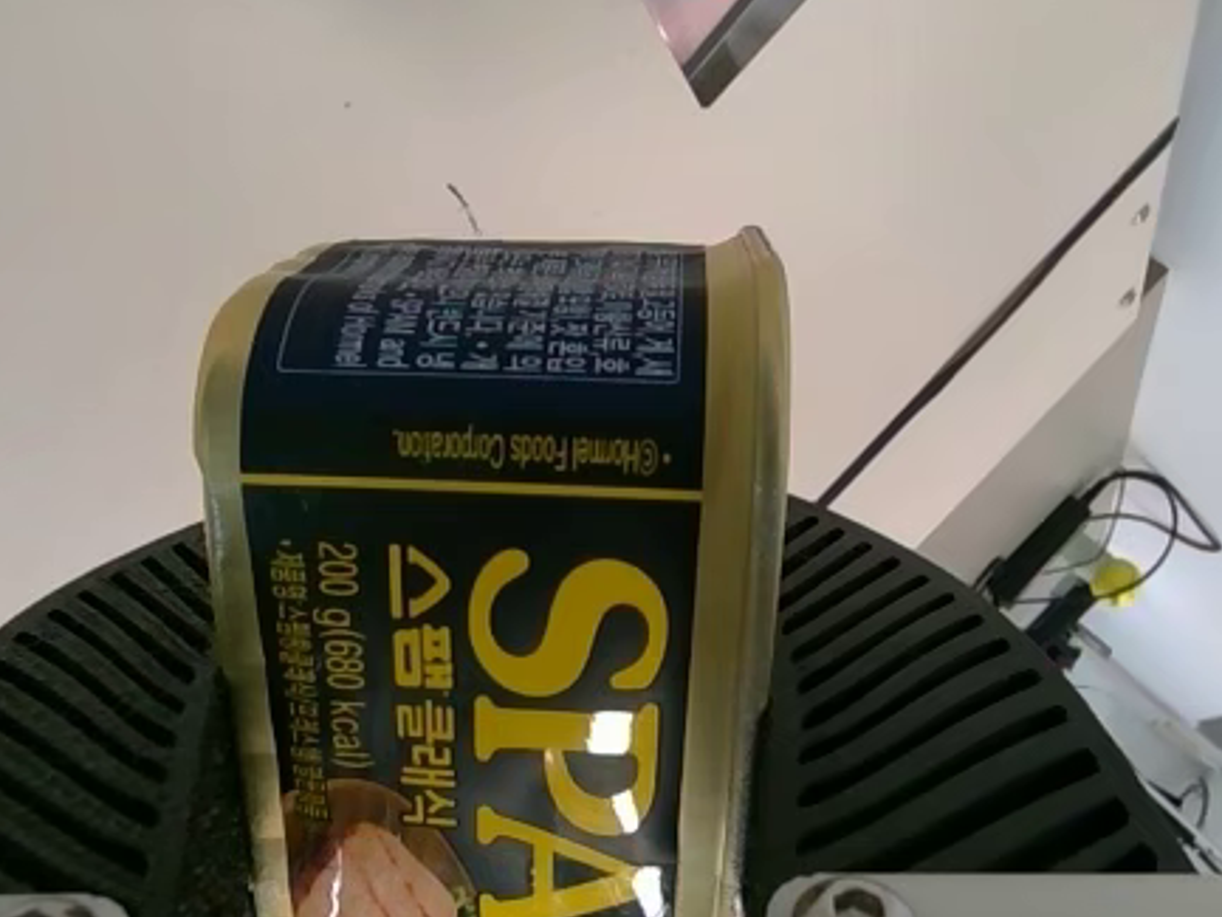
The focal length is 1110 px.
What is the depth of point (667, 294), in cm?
9.5
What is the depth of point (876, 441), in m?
0.632
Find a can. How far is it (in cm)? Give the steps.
Location: (484, 695)
Endpoints: (252, 709), (757, 709)
Size in the image = 757 - 252 = 505 px
Physical size ≈ 4.5 cm
Distance = focal length * physical size / size in the image = 1110 * 4.5 / 505 = 9.9 cm
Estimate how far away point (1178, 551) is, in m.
1.406
